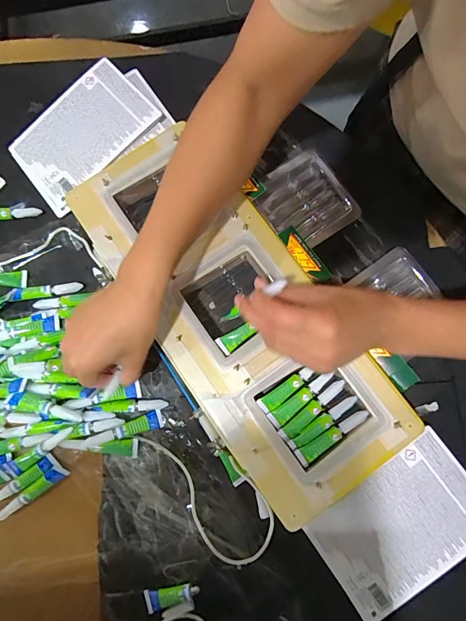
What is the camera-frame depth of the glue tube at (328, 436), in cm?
36.3
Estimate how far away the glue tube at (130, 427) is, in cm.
38.7
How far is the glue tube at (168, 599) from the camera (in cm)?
36.2
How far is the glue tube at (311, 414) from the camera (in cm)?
36.8
